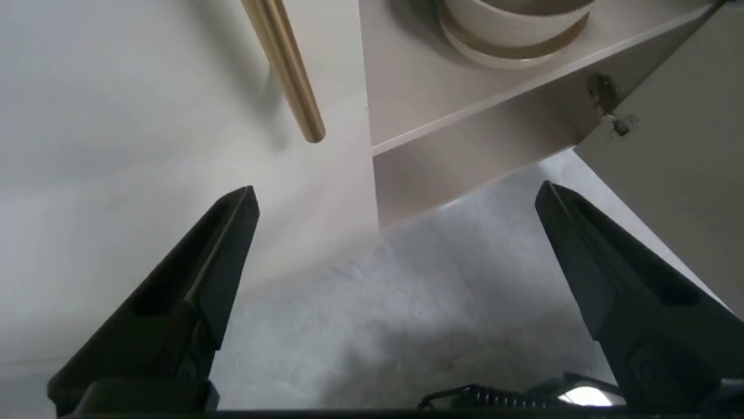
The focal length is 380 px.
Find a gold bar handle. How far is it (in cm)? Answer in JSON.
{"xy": [285, 70], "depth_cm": 14.0}
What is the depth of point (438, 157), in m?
0.604
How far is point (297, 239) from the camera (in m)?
0.404
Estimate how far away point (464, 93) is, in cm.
34.0
